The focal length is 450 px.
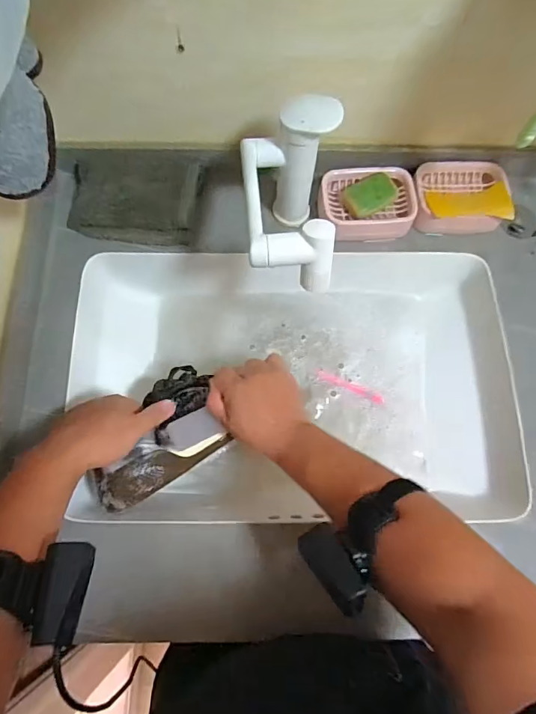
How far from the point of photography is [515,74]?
0.490 m

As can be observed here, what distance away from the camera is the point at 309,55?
505 mm

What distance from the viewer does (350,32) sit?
1.587 feet

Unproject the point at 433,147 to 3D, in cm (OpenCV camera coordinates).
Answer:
(22.2, -28.2, 59.8)

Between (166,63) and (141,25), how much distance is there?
1.58 inches

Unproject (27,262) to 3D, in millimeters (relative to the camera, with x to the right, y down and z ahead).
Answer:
(-299, -118, 553)

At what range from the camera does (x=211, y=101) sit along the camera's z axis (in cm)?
51.9

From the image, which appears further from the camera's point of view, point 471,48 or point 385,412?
point 385,412

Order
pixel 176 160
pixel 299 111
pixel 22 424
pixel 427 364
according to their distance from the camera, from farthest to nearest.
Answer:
1. pixel 427 364
2. pixel 176 160
3. pixel 22 424
4. pixel 299 111

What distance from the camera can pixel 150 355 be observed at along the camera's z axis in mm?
644

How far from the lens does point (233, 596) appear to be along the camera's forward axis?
489 mm

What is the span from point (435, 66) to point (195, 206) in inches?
13.15

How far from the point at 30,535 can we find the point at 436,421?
50.3cm

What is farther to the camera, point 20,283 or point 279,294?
point 279,294

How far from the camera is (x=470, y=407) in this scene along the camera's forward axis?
24.10 inches

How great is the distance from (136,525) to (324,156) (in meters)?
0.532

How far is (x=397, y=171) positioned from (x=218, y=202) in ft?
0.828

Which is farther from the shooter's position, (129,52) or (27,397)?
(27,397)

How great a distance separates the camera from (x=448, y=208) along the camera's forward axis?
590 millimetres

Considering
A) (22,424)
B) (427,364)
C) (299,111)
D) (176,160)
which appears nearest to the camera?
(299,111)

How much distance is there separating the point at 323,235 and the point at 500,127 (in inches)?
12.56

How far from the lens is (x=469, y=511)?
1.858 ft

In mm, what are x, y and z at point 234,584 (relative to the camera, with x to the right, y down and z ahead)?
(-37, 253, 494)
